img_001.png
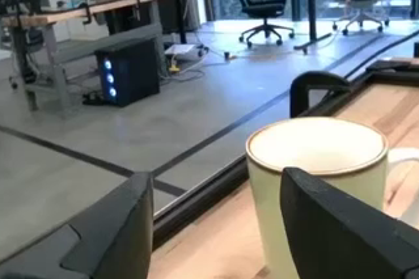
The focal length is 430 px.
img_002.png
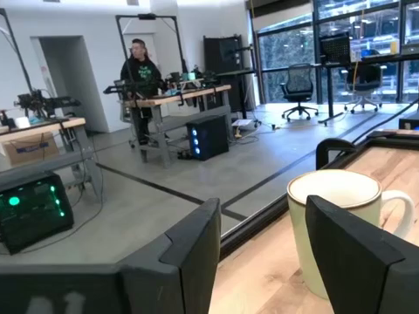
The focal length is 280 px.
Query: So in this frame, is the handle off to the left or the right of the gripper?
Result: Right.
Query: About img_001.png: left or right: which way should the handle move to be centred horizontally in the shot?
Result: Left.
